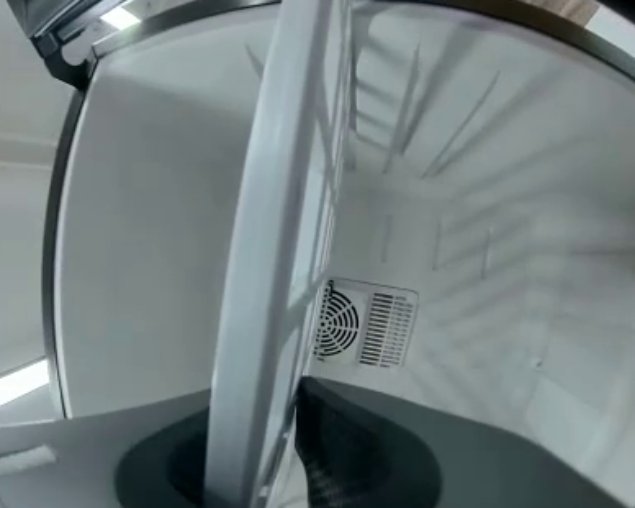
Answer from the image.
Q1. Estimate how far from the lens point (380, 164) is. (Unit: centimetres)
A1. 24 centimetres

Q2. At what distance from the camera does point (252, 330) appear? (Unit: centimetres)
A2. 5 centimetres

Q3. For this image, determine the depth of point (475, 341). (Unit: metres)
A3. 0.29 metres

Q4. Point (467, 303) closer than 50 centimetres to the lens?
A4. yes

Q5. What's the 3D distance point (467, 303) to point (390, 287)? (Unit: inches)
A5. 4 inches

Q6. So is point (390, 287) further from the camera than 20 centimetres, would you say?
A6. yes

